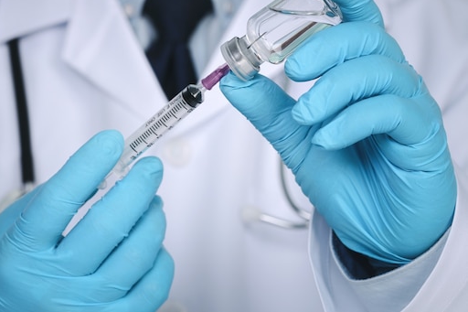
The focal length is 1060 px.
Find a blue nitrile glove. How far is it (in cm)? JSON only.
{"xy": [357, 129], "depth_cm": 47.0}
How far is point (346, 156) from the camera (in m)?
0.514
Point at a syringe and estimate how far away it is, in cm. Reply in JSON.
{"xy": [164, 121], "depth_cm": 51.1}
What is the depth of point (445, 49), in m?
0.642
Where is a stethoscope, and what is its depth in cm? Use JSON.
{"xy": [29, 165], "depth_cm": 61.0}
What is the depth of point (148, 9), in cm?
65.6
